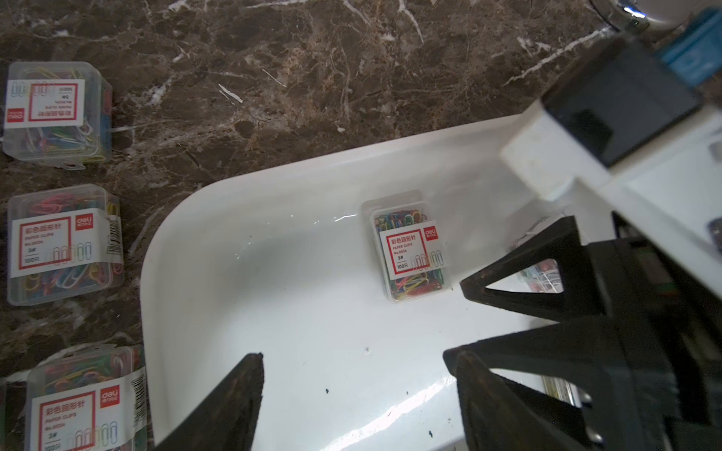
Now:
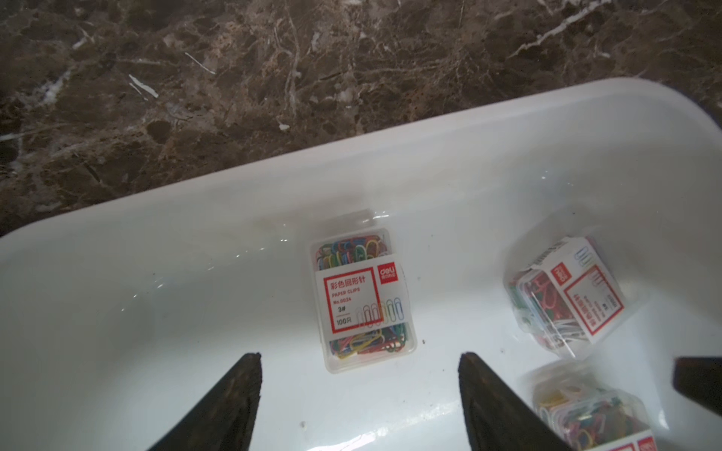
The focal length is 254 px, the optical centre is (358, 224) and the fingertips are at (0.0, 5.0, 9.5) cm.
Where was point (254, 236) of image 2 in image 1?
[327, 208]
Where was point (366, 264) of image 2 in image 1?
[415, 227]
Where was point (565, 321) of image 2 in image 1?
[551, 271]
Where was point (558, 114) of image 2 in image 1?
[534, 127]
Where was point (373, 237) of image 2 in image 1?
[416, 210]
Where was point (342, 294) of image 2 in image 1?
[400, 247]
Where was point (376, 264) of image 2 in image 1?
[422, 227]
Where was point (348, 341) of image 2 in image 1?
[402, 283]
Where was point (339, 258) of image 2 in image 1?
[393, 223]
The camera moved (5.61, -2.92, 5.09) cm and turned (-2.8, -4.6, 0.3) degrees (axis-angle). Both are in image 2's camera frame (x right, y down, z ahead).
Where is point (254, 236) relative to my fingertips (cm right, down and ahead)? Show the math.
In image 1: (327, 208)
Lens distortion: small
Without the rotation = (327, 208) rotated by (2.8, 4.6, -0.3) degrees = (347, 196)
Disparity in x = 347 - 254 = 93 px
Pixels from centre = 347 - 358 = -11 px
Depth = (focal length · move right - pixels from centre · move ahead) / disparity = (254 · 5.61 - (-11) · 5.09) / 93 = (1424.94 - (-55.99)) / 93 = 1480.93 / 93 = 15.9 cm
Right of the camera = (x - centre x) · depth / focal length = (254 - 358) · 15.9 / 254 = -6.5 cm
Down from the camera = (y - centre y) · depth / focal length = (236 - 224) · 15.9 / 254 = 0.8 cm
From the fingertips = (right, down, depth) - fingertips = (-6.5, 0.8, 15.9) - (0.0, 5.0, 9.5) = (-6.5, -4.2, 6.4) cm
Between the fingers? no
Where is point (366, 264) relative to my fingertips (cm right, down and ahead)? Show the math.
In image 1: (415, 227)
Lens distortion: small
Without the rotation = (415, 227) rotated by (2.8, 4.6, -0.3) degrees = (437, 214)
Disparity in x = 437 - 366 = 71 px
Pixels from centre = 437 - 358 = 79 px
Depth = (focal length · move right - pixels from centre · move ahead) / disparity = (254 · 5.61 - 79 · 5.09) / 71 = (1424.94 - 402.11) / 71 = 1022.83 / 71 = 14.4 cm
Right of the camera ≈ 0.4 cm
Down from the camera ≈ 2.1 cm
From the fingertips = (right, down, depth) - fingertips = (0.4, 2.1, 14.4) - (0.0, 5.0, 9.5) = (0.4, -2.9, 4.9) cm
Between the fingers? no
